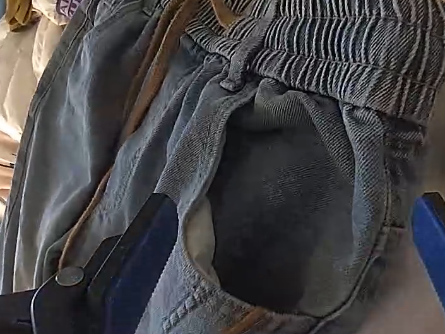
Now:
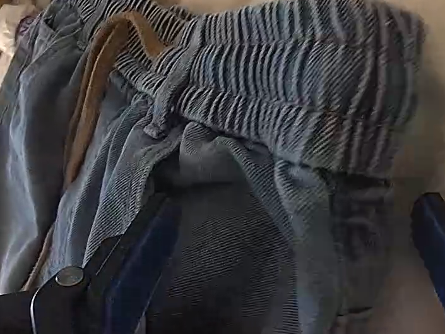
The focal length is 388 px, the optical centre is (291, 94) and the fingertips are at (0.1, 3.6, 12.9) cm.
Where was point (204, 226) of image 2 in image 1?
[272, 161]
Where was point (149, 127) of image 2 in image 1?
[225, 81]
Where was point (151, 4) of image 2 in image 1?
out of view
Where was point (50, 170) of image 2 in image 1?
[109, 121]
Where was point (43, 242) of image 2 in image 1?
[96, 188]
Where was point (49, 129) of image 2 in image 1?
[111, 85]
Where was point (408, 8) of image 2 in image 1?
out of view
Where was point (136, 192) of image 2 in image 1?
[215, 133]
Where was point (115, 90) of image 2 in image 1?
[184, 51]
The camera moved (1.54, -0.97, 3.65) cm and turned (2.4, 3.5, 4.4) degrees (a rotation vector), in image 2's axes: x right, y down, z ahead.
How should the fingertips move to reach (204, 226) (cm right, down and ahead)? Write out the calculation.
Match in image 1: (272, 161)
Lens distortion: too large to triangulate
Estimated depth ≈ 12.9 cm
Right of the camera ≈ -3.1 cm
Down from the camera ≈ 4.7 cm
From the fingertips = (right, down, depth) - fingertips = (-3.1, 4.7, 12.9) - (0.1, 3.6, 12.9) = (-3.2, 1.1, 0.0) cm
Between the fingers? maybe
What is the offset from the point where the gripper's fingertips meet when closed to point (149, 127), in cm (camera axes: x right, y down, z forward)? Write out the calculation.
Match in image 1: (225, 81)
Lens distortion: too large to triangulate
Estimated depth ≈ 15.4 cm
Right of the camera ≈ -5.9 cm
Down from the camera ≈ 1.3 cm
From the fingertips = (right, down, depth) - fingertips = (-5.9, 1.3, 15.4) - (0.1, 3.6, 12.9) = (-6.0, -2.3, 2.5) cm
Between the fingers? no
